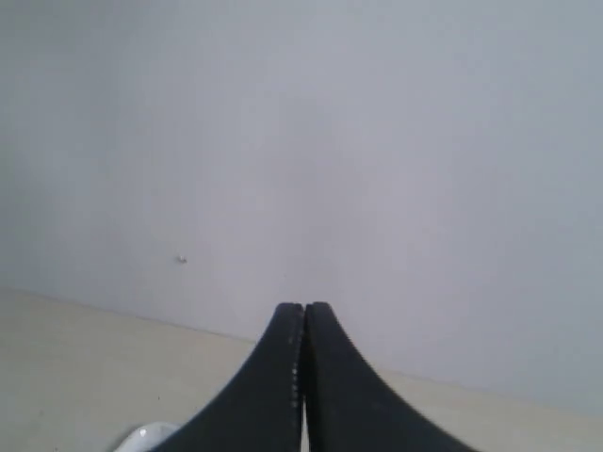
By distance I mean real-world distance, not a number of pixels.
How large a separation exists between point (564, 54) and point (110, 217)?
66.9 cm

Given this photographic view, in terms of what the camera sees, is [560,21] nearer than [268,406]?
No

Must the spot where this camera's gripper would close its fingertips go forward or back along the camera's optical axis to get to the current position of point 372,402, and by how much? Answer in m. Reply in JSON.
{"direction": "back", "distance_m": 0.047}

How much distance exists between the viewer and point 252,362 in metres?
0.087

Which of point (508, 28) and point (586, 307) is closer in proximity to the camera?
point (508, 28)

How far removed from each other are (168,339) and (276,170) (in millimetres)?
320

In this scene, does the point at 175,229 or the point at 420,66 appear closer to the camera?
the point at 420,66

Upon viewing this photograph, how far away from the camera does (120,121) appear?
2.259ft

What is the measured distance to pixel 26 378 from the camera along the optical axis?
63.5cm

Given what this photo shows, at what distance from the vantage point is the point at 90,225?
31.06 inches

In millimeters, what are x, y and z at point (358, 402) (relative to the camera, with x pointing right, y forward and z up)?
(9, 73, -31)

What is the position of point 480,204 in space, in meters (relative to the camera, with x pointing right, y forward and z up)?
(0.211, 0.547, 0.003)

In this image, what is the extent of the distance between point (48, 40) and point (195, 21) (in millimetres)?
253

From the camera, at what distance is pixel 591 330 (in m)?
0.559

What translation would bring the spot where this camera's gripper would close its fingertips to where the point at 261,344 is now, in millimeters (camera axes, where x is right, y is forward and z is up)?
(-9, -26, 6)

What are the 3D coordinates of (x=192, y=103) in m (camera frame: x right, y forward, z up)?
(-0.146, 0.632, 0.141)

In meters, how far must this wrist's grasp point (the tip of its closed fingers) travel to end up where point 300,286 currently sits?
0.568

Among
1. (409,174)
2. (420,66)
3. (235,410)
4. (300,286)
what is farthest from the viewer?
(300,286)

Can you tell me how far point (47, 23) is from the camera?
0.670m

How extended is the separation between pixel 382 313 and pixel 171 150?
38.0cm

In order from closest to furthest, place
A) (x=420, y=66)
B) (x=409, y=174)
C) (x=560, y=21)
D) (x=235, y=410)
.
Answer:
1. (x=235, y=410)
2. (x=560, y=21)
3. (x=420, y=66)
4. (x=409, y=174)

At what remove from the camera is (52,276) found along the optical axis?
2.824ft

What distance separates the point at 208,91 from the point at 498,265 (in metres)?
0.428

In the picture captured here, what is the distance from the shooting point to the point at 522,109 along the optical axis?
49.4cm

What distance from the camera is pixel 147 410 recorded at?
0.587 m

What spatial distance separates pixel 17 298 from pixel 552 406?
33.68 inches

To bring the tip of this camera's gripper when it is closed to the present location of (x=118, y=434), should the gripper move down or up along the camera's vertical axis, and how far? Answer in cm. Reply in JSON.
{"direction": "down", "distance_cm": 23.4}
